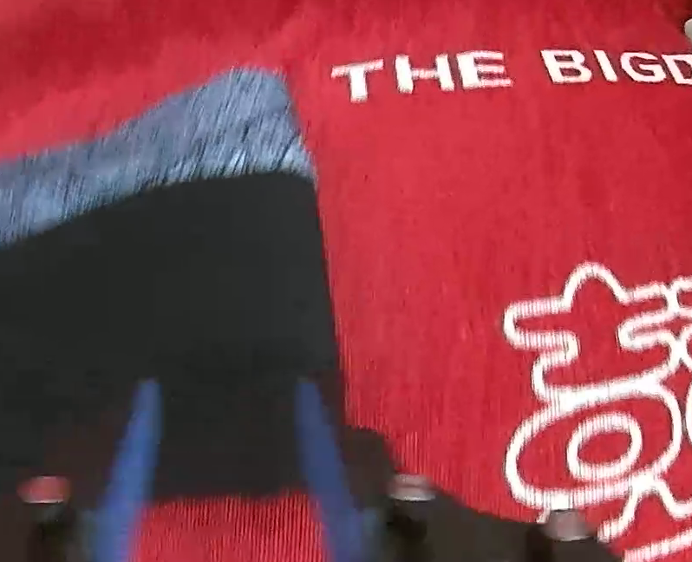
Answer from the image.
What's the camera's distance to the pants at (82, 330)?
0.181 metres
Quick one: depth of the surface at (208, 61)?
0.280 metres
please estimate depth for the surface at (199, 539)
0.183 metres
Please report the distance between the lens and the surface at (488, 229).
0.226 metres
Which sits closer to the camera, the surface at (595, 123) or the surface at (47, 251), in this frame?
The surface at (47, 251)
